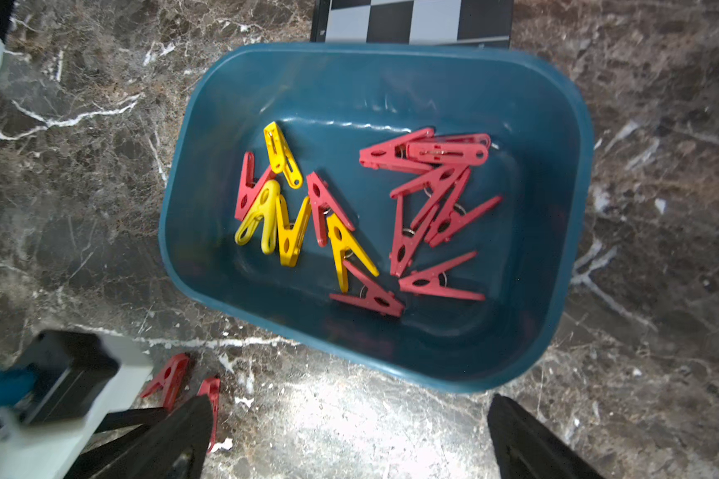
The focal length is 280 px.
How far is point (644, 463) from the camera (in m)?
0.16
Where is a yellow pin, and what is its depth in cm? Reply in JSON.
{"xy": [265, 206], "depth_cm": 23.0}
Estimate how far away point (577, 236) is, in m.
0.13
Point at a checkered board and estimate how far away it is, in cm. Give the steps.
Location: (431, 18)
Opposite edges: (314, 13), (511, 19)
Size in pixels = √((511 - 314)² + (19 - 13)²) = 197 px
True size ≈ 14.2 cm
Depth = focal length · true size / size in pixels = 280 · 14.2 / 197 = 20.2 cm
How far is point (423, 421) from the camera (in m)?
0.20
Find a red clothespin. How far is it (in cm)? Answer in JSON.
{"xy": [420, 283], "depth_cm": 19.9}
